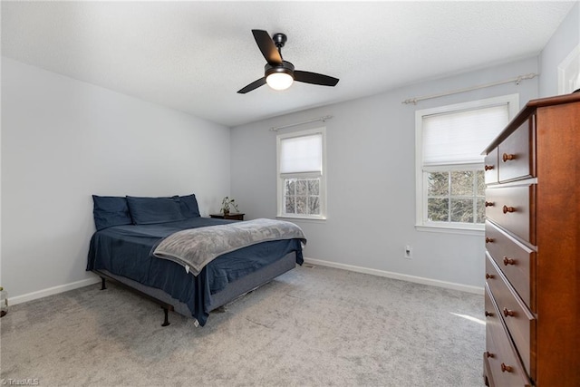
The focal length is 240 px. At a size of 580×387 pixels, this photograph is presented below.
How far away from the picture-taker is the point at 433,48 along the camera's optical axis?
2.31 metres

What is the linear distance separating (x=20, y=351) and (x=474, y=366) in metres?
3.24

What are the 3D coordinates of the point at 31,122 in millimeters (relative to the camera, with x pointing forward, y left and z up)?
(2613, 2844, 777)

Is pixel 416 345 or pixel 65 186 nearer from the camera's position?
pixel 416 345

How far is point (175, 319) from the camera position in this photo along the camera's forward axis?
219 cm

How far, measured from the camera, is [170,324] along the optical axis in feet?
6.90

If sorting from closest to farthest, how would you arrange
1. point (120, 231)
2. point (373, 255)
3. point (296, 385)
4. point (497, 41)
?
point (296, 385) → point (497, 41) → point (120, 231) → point (373, 255)

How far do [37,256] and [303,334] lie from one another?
3048 mm

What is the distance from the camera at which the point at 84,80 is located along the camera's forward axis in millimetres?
2959

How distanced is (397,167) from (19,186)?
14.4ft

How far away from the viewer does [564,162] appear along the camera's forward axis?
713 millimetres

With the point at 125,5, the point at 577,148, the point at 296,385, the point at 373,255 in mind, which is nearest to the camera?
the point at 577,148

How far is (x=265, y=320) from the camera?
218cm

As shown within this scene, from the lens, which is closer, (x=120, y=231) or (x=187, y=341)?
(x=187, y=341)

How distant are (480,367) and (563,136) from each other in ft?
5.47

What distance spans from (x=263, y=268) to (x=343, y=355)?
3.89 feet

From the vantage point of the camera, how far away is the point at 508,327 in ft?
3.30

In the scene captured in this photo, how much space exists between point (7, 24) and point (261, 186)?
340cm

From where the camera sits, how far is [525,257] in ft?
2.69

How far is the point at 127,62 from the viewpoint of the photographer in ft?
8.35

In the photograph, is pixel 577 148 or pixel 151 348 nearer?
pixel 577 148

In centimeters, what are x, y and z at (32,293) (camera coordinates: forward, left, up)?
(260, 282, -109)

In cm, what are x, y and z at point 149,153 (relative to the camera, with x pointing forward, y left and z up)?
(369, 218, 62)
